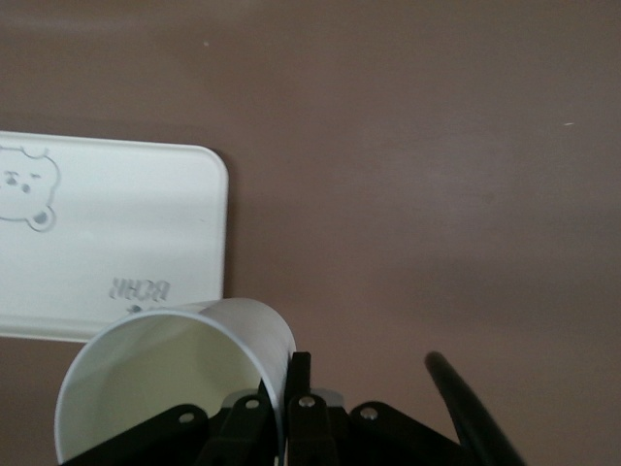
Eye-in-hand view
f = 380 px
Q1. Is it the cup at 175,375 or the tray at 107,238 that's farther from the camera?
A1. The more distant is the tray.

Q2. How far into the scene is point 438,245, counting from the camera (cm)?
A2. The depth is 39.9 centimeters.

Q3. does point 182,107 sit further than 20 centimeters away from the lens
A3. yes

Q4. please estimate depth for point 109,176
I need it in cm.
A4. 39.6 centimeters, roughly.

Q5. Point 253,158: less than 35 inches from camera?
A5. yes

